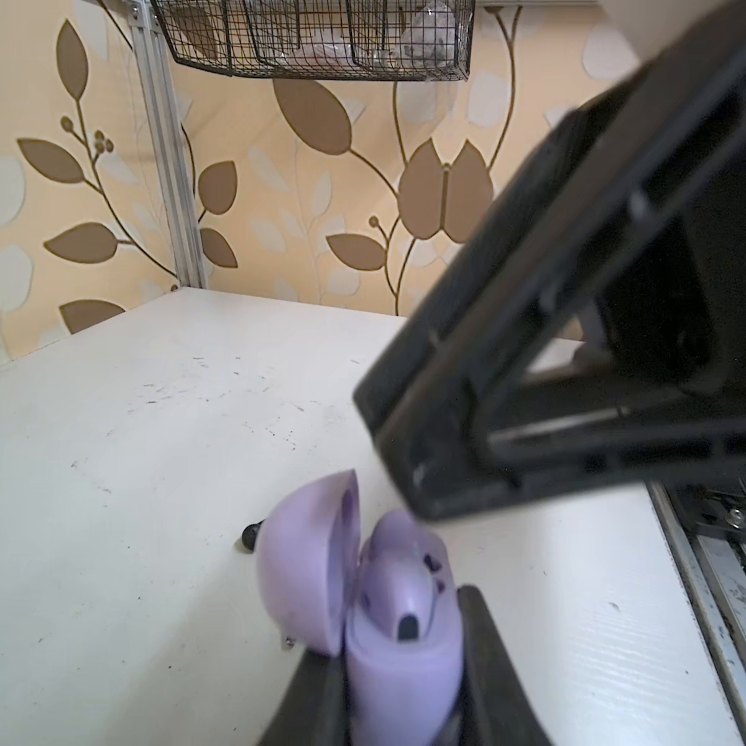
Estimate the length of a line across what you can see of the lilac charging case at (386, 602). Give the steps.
Actual span ≈ 2.9 cm
Opposite edges: (312, 650), (448, 563)
Span in pixels = √((448 − 312)² + (650 − 563)²) = 161 px
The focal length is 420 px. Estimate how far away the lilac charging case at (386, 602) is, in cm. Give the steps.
Distance = focal length × actual span ÷ span in pixels = 420 × 2.9 ÷ 161 = 7.6 cm
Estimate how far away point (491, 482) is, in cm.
6.2
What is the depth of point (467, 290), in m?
0.086
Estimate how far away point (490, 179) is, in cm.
63.2
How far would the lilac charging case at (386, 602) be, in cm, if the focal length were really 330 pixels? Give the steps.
Distance = focal length × actual span ÷ span in pixels = 330 × 2.9 ÷ 161 = 5.9 cm
